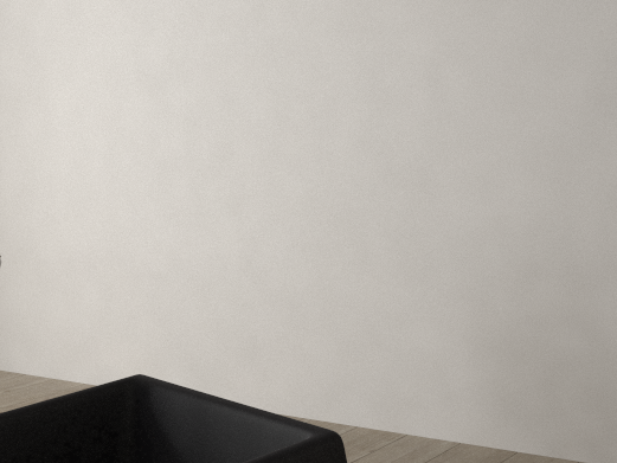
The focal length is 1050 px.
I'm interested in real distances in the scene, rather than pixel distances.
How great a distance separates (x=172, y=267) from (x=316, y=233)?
0.71 m

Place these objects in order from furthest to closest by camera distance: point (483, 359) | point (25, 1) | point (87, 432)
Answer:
point (25, 1) > point (483, 359) > point (87, 432)

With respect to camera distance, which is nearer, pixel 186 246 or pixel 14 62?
pixel 186 246

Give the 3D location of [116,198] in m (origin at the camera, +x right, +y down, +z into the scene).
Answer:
(-0.79, -0.14, 4.28)

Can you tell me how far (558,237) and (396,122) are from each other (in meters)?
0.66

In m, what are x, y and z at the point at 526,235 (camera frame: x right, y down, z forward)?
(0.67, 0.01, 3.27)

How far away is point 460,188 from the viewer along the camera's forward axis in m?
3.39

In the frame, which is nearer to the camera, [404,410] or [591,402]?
[591,402]

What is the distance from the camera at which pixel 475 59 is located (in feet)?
10.9

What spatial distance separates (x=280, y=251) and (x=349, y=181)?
40cm

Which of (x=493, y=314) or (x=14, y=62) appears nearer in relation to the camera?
(x=493, y=314)

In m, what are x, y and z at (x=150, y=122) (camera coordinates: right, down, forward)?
(-0.63, -0.43, 4.13)

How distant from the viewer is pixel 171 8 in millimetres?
4011

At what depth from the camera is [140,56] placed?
13.5ft

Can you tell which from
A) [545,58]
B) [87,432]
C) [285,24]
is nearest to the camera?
[87,432]

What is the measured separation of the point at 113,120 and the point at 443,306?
5.32 ft

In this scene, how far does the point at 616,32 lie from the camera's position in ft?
10.0

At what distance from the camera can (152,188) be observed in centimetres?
416

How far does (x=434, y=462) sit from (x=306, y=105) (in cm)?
128

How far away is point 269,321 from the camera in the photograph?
3.88 metres

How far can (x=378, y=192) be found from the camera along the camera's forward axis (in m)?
3.56

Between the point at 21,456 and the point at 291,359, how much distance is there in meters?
2.11

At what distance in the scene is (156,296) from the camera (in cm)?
420
